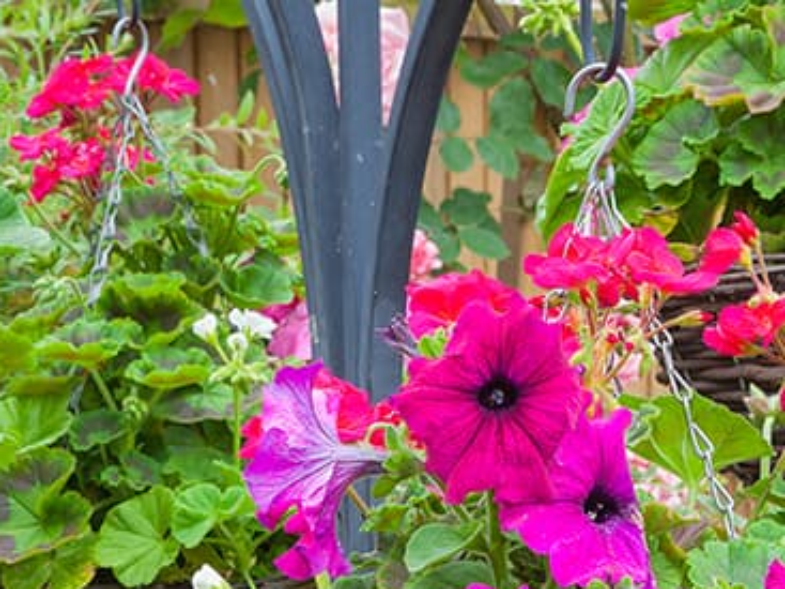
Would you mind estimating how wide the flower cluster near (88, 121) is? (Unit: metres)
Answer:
~0.12m
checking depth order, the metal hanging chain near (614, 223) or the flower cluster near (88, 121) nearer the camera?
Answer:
The metal hanging chain
